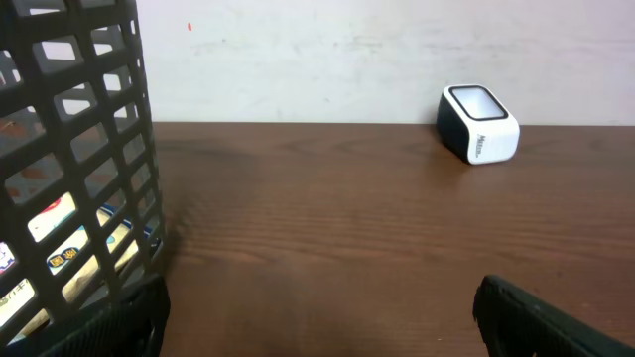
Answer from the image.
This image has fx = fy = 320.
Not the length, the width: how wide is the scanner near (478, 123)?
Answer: about 119 mm
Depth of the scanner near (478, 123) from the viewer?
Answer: about 455 mm
